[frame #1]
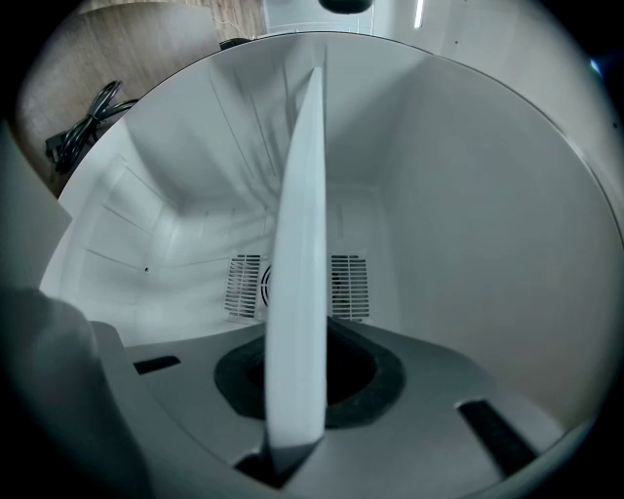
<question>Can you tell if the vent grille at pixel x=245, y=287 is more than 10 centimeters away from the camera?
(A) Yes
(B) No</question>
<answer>(A)</answer>
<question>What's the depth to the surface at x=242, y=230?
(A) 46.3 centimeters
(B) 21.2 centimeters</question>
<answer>(B)</answer>
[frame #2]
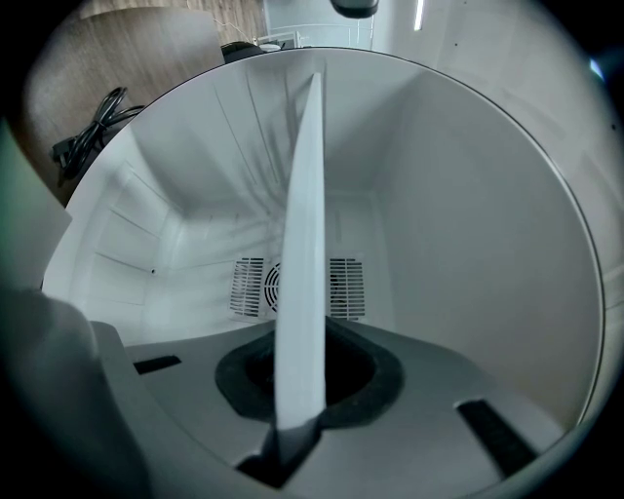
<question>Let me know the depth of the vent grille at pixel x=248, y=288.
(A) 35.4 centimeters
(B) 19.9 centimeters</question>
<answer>(B)</answer>
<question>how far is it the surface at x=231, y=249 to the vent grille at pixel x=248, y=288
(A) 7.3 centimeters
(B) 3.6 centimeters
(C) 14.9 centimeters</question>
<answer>(A)</answer>
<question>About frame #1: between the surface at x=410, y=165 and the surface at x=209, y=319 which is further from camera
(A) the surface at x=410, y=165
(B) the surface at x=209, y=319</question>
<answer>(B)</answer>
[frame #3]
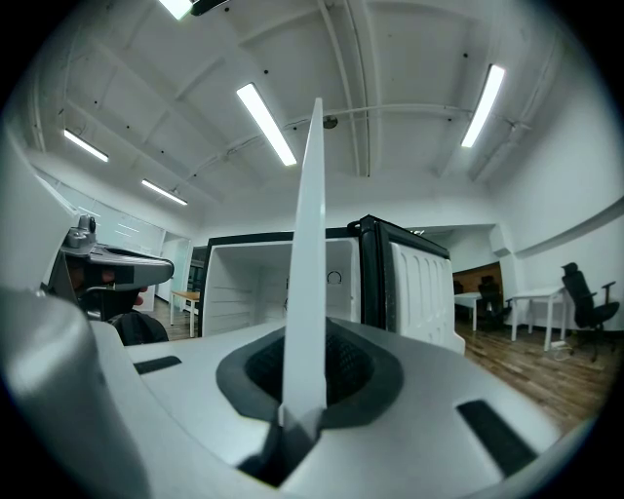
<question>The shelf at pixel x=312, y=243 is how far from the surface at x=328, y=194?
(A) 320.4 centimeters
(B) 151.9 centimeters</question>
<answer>(A)</answer>
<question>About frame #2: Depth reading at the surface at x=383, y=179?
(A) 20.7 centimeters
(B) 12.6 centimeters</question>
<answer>(A)</answer>
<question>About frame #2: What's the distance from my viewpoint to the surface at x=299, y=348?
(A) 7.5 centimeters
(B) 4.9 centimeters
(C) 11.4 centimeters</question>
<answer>(B)</answer>
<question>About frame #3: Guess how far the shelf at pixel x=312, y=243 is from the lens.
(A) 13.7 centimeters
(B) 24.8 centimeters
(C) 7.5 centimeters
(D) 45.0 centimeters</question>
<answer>(C)</answer>
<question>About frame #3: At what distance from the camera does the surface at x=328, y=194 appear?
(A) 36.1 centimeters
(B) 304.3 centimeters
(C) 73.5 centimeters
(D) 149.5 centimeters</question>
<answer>(B)</answer>
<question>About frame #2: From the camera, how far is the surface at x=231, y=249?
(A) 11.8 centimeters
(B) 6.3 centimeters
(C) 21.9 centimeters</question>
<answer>(C)</answer>
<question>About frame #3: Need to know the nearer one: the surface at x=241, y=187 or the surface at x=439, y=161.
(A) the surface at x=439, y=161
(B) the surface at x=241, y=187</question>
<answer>(A)</answer>
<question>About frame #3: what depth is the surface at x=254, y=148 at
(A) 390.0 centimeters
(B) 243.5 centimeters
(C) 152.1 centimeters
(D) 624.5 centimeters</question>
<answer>(B)</answer>
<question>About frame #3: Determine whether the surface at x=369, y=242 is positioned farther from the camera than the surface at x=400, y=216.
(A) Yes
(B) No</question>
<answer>(B)</answer>
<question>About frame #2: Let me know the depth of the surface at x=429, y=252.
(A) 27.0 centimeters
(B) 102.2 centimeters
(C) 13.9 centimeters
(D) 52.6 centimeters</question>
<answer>(C)</answer>
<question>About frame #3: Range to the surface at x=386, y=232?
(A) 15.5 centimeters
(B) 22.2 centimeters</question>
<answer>(B)</answer>
